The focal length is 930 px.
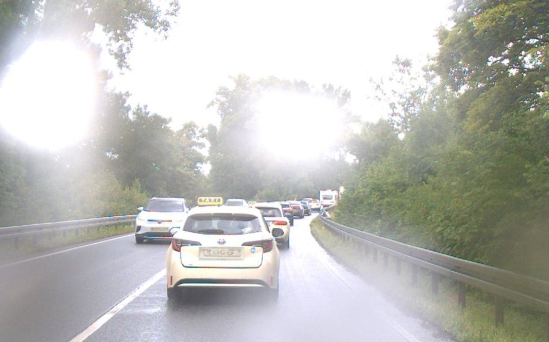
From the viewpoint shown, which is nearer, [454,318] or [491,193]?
[454,318]

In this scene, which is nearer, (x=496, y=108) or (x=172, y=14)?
(x=496, y=108)

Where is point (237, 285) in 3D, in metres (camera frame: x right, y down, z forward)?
(-0.53, 1.57, 13.32)

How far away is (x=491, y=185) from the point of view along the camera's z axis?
18.0 m

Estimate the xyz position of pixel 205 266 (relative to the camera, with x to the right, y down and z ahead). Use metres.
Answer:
(-1.01, 1.33, 13.39)

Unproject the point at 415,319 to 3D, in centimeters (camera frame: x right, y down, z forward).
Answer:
(189, 191, 1240)

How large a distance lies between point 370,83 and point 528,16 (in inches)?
1608

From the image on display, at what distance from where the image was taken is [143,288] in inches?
637

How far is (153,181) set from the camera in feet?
231

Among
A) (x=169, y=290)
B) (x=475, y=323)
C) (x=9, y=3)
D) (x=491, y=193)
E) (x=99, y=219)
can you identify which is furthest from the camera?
(x=99, y=219)

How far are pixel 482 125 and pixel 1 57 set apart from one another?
1733 centimetres

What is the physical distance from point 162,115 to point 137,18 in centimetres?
1111

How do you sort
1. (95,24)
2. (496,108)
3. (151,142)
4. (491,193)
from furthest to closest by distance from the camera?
(151,142), (95,24), (496,108), (491,193)

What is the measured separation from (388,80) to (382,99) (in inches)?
81.0

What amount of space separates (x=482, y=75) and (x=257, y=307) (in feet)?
37.3

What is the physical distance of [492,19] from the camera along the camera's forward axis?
59.6 feet

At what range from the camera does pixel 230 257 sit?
13393 mm

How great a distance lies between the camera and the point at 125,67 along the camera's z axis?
59.2 m

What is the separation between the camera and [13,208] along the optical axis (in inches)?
1337

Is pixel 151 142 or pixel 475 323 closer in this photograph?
pixel 475 323

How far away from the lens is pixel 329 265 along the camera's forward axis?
23.0m

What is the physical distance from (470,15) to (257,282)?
1110 cm

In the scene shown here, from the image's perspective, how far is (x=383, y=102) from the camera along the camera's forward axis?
190 feet
